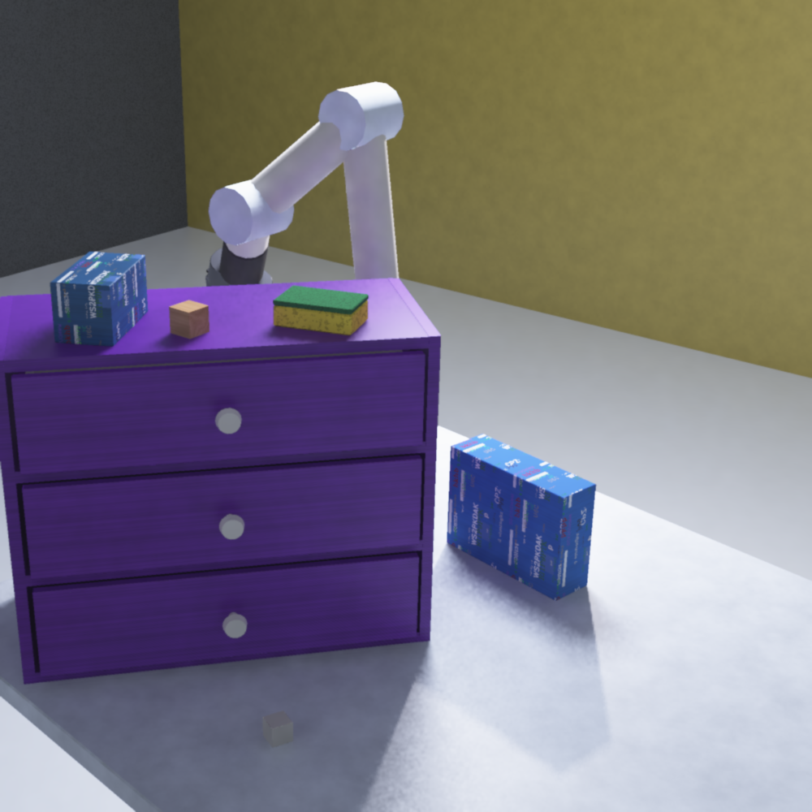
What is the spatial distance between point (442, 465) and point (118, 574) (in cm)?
70.8

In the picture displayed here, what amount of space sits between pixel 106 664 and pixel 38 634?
0.284ft

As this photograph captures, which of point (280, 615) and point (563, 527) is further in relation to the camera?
point (563, 527)

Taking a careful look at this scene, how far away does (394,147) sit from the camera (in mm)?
5581

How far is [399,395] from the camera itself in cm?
145.8

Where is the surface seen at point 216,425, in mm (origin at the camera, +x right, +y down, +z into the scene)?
(-205, 21, 1423)

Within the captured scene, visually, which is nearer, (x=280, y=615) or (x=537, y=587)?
(x=280, y=615)

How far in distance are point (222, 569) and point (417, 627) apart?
0.285 metres

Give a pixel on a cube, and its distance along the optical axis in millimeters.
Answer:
(189,319), 1419 millimeters

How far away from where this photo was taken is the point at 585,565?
172.1 centimetres

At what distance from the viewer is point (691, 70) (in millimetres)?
4693

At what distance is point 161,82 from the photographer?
6.105m

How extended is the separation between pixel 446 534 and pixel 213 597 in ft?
1.482

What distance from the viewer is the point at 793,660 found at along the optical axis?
1587 millimetres

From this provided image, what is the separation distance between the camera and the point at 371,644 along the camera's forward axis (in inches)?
62.63

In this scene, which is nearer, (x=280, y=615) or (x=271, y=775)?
(x=271, y=775)

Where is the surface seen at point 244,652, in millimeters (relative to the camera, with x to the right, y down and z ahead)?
(-189, 288, 1541)

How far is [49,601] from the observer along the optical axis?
145.9 cm

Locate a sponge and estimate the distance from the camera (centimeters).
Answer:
[321,310], 144.6 centimeters
